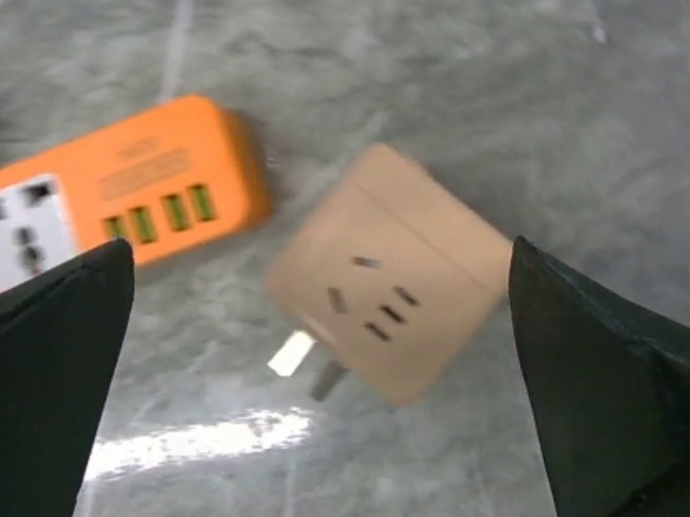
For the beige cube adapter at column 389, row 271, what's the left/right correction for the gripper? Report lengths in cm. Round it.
Around 2 centimeters to the right.
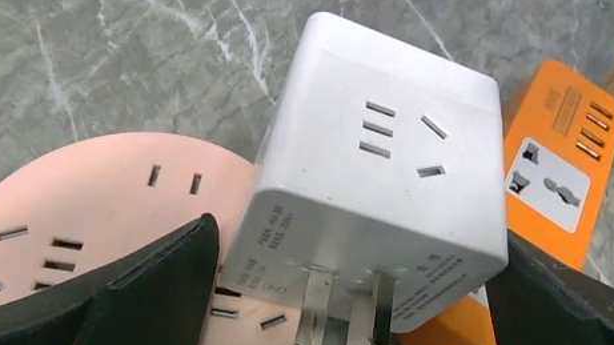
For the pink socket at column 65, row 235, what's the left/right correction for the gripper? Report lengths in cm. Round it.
Around 8 centimeters to the left.
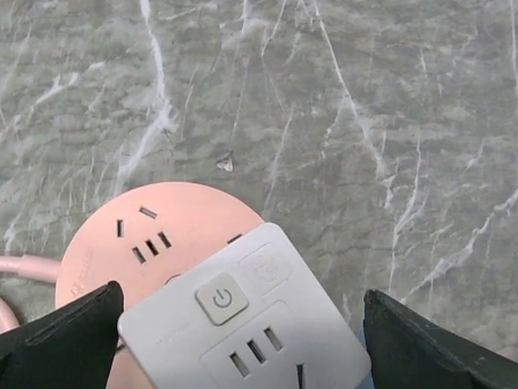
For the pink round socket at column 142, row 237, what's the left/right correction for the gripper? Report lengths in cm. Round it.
Around 4 centimeters to the left.
